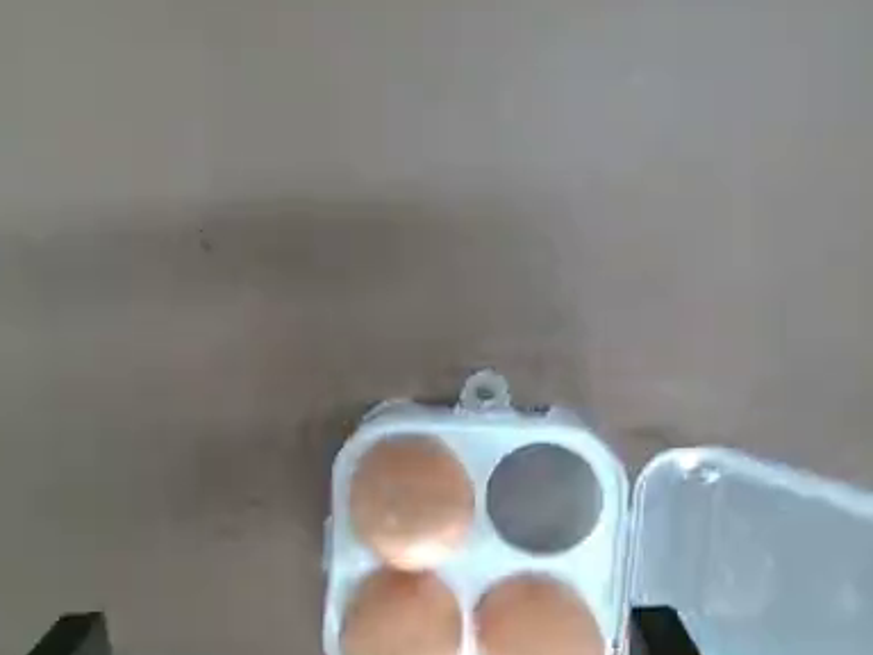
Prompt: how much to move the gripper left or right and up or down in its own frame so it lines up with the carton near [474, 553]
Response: Right 1.0 inches; down 2.0 inches

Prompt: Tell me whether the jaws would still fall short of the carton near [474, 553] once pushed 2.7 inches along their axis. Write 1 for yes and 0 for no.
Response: 1

